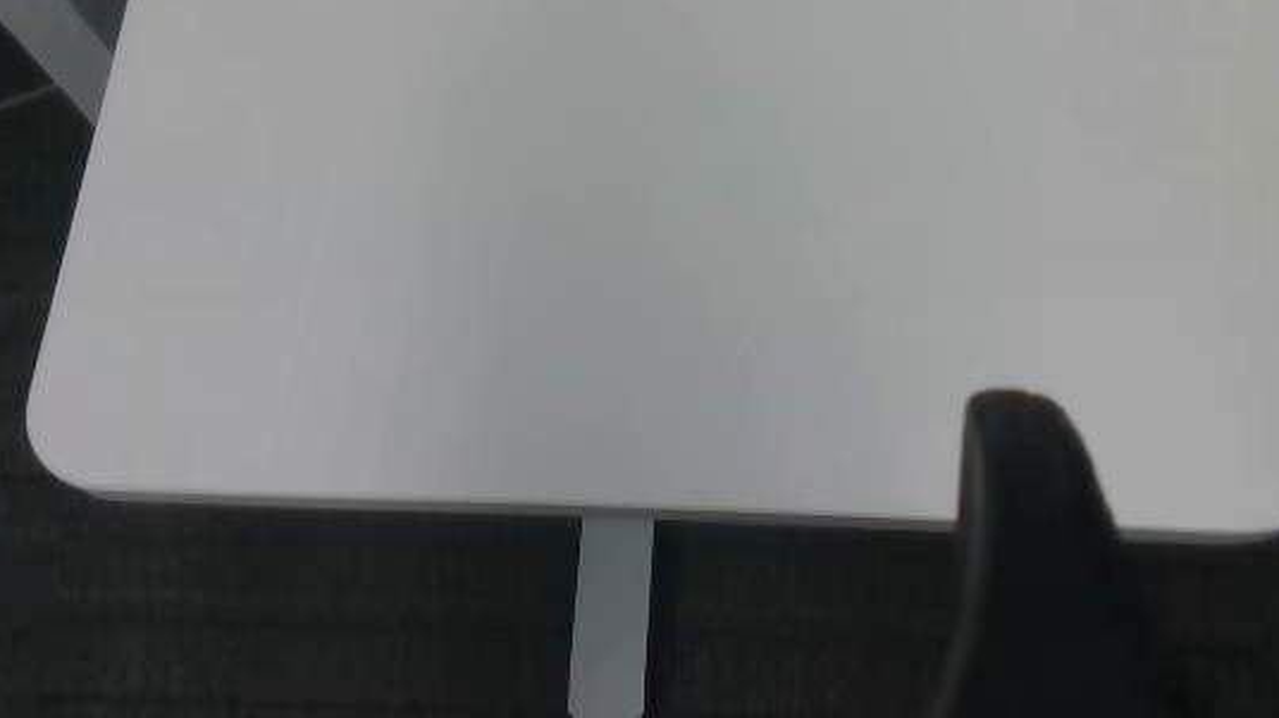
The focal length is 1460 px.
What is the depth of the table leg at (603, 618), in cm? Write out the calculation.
True size ≈ 6.3 cm
Edges: (575, 617), (646, 620)
Size in the image = √((646 - 575)² + (620 - 617)²) = 71 px
Depth = focal length × true size / size in the image = 1460 × 6.3 / 71 = 129.5 cm
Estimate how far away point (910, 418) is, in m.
0.481
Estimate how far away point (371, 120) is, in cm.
53.3
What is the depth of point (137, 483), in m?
0.481
